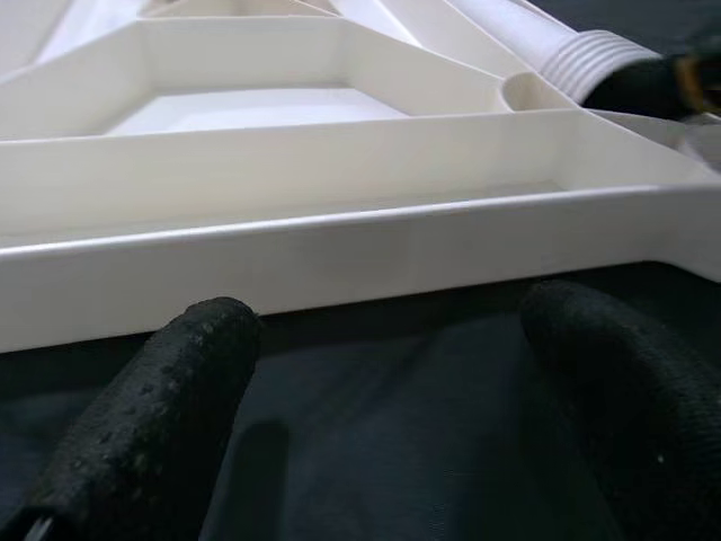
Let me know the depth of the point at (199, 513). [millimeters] around 69 mm
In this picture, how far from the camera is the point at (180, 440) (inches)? around 2.5 in
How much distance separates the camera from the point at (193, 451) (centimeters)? around 6.7 cm
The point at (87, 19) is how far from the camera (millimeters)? around 293 mm
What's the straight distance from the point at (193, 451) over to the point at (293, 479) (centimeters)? around 6.0 cm
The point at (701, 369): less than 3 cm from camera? no
